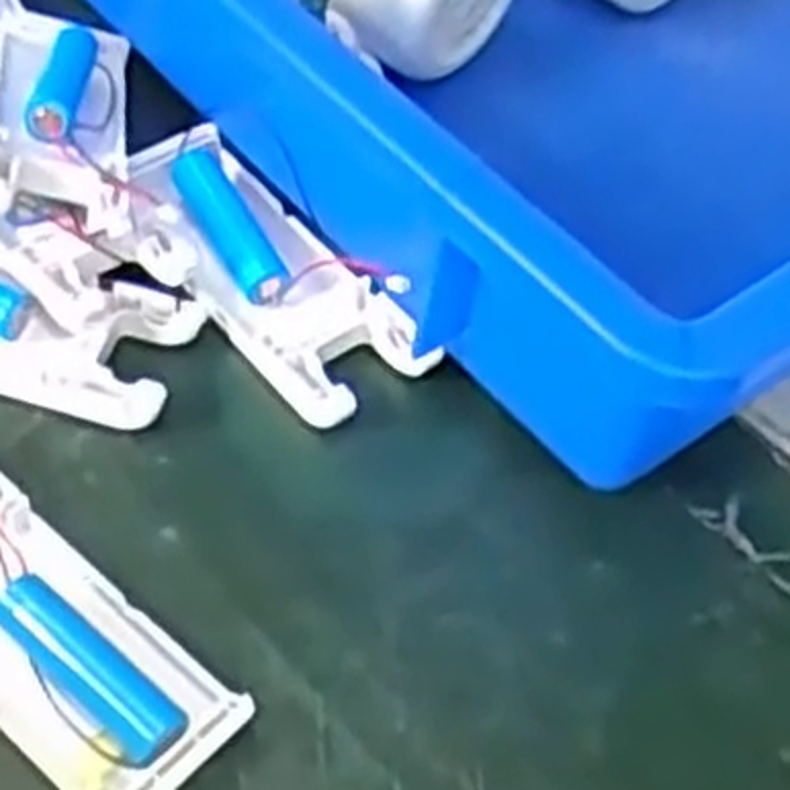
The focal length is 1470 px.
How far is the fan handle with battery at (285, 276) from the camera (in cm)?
39.8
